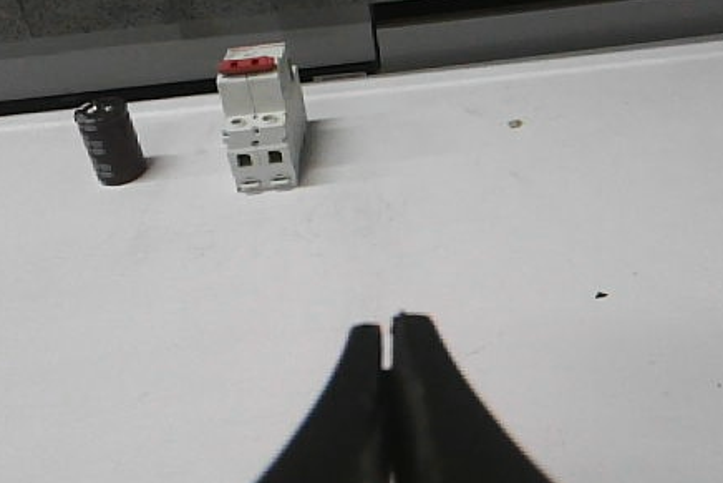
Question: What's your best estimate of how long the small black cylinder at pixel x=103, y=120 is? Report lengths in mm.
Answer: Somewhere around 52 mm.

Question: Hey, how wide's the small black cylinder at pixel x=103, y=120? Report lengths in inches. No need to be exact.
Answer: My estimate is 1 in.

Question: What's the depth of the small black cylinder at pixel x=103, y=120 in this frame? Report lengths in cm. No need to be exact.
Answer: It's about 48 cm away.

